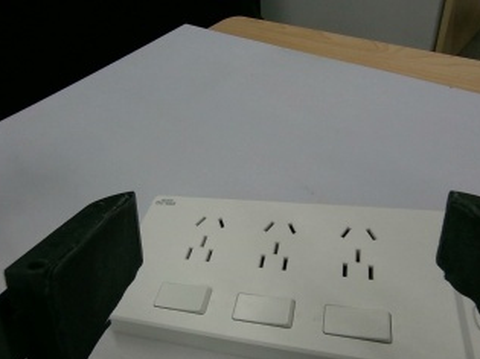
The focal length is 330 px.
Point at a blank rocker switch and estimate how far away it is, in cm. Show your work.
Pixel: (180, 297)
Opposite edges: (180, 311), (184, 285)
Apparent span = √((184 - 180)² + (311 - 285)²) = 26 px
True span ≈ 1.3 cm
Distance = focal length · true span / apparent span = 330 · 1.3 / 26 = 16.5 cm
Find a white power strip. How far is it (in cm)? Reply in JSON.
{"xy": [285, 283], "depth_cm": 16.9}
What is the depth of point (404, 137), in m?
0.264
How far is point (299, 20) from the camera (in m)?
1.512
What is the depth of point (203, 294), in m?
0.171
